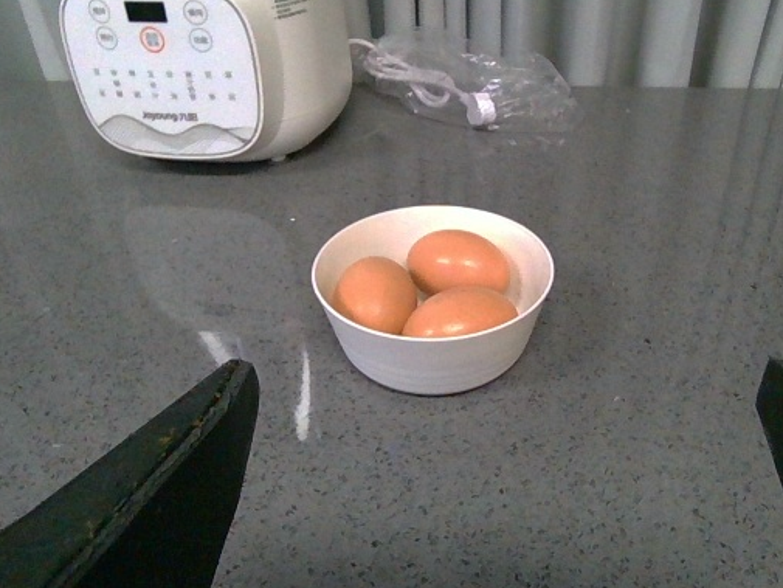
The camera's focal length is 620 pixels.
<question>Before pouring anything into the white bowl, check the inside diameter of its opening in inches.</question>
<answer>4.3 inches</answer>
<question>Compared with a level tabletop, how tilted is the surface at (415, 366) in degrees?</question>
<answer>75 deg</answer>
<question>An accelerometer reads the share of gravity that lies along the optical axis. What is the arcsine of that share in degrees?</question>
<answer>35 deg</answer>
